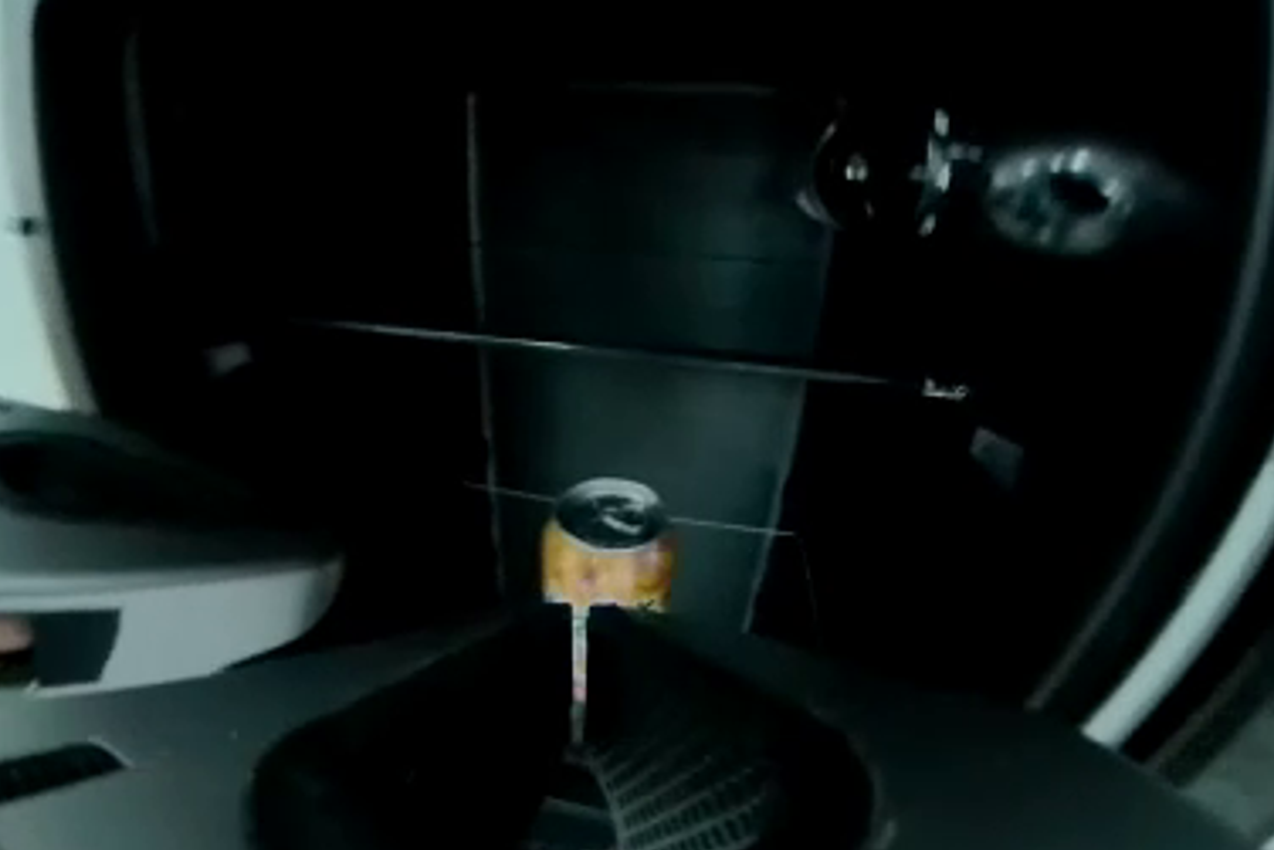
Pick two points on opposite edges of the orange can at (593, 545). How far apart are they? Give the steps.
True span ~ 5.9 cm
Edges: (543, 545), (672, 545)
Apparent span = 672 - 543 = 129 px
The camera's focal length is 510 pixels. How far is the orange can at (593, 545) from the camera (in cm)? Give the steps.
Depth = focal length * true span / apparent span = 510 * 5.9 / 129 = 23.3 cm
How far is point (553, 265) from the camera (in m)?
0.394
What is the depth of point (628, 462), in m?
0.435
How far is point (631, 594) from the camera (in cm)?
21.6
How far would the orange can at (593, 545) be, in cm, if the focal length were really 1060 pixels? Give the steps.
Depth = focal length * true span / apparent span = 1060 * 5.9 / 129 = 48.5 cm
